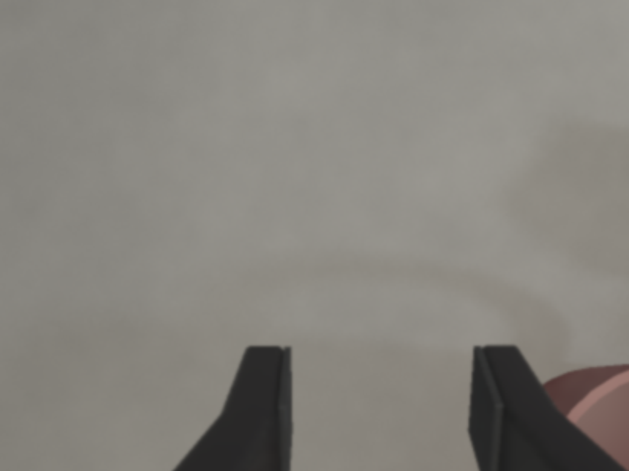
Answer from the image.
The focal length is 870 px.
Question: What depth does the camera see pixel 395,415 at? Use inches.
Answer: roughly 13.5 in

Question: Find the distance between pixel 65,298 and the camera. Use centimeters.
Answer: roughly 36.1 cm

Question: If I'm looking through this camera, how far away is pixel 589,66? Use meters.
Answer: roughly 0.363 m

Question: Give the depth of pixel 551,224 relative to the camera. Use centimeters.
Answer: roughly 35.3 cm

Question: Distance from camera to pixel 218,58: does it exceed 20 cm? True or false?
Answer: true

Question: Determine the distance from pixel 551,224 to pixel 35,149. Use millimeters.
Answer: roughly 218 mm

